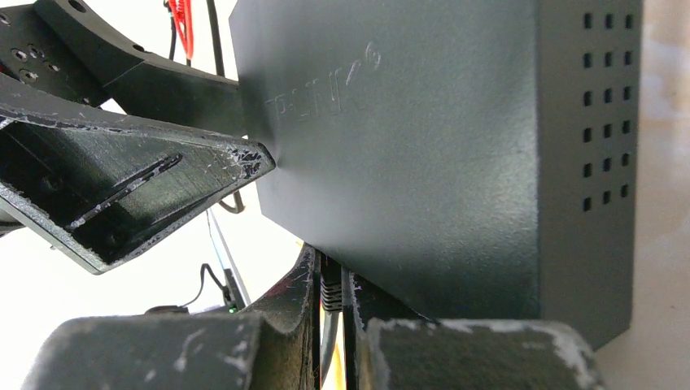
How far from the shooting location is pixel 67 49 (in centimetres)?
17.0

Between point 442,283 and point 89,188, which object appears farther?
point 89,188

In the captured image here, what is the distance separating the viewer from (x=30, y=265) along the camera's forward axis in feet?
2.07

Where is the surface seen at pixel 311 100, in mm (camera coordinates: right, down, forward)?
(-10, -28, 101)

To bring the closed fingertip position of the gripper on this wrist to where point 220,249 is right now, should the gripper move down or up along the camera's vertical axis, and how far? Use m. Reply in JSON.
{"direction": "down", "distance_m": 0.079}

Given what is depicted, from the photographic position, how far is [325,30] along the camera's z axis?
0.280 feet

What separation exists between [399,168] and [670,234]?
44mm

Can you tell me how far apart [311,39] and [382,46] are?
34mm

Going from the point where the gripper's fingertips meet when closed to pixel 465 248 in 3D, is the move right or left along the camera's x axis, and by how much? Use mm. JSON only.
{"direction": "right", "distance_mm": 24}

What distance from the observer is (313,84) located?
0.320ft

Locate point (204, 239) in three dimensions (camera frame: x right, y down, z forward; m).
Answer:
(-0.313, 0.093, 0.781)

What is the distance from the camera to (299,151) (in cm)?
11.9

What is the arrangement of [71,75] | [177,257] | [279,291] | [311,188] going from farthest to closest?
[177,257], [71,75], [311,188], [279,291]

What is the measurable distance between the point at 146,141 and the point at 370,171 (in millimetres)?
92

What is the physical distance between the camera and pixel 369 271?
3.63 inches

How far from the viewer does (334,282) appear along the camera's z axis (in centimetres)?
11.6

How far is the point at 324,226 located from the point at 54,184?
10.4 centimetres

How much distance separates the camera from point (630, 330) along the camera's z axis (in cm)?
6.2

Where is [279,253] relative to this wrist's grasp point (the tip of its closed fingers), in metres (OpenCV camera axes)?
(-0.047, 0.023, 0.124)

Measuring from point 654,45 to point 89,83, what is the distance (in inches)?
8.46

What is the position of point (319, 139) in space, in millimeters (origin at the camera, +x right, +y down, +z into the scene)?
(-7, -17, 102)

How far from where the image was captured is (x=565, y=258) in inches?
1.92

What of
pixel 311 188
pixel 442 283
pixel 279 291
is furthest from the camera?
pixel 311 188

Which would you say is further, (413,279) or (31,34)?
(31,34)

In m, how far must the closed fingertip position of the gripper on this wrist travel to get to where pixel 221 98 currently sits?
0.10

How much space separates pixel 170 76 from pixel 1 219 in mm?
103

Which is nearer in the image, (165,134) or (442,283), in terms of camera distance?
(442,283)
